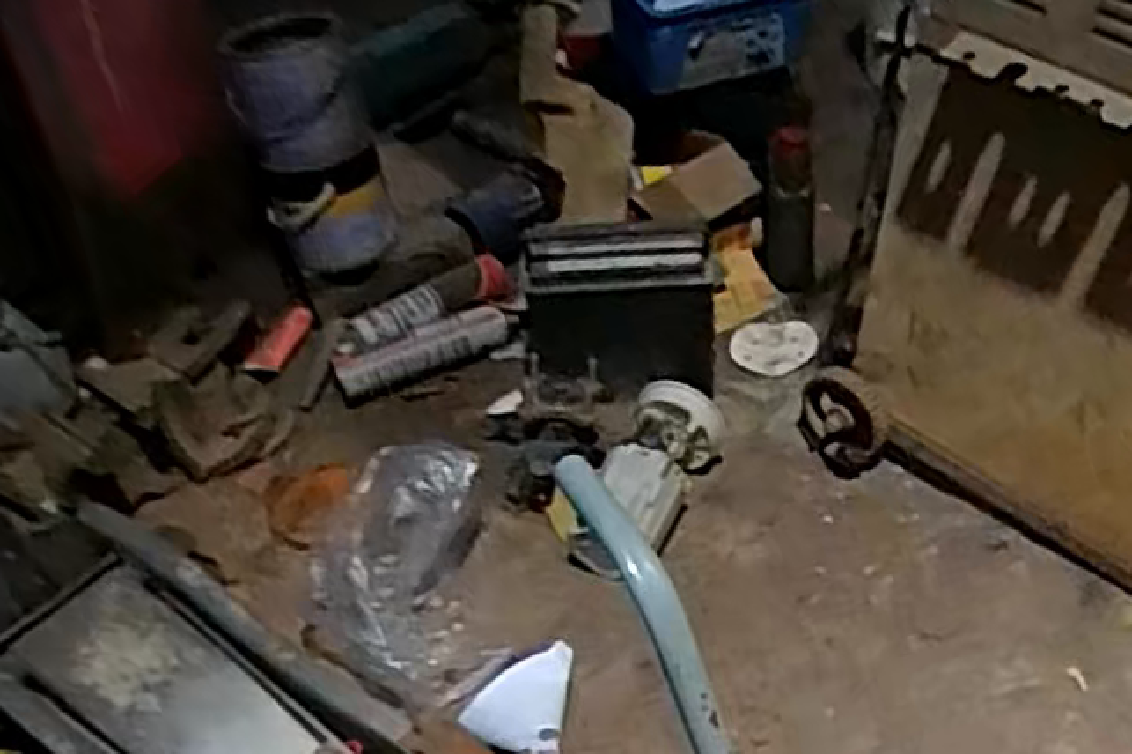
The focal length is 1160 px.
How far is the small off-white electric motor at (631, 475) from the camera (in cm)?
135.2
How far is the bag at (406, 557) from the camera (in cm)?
124.1
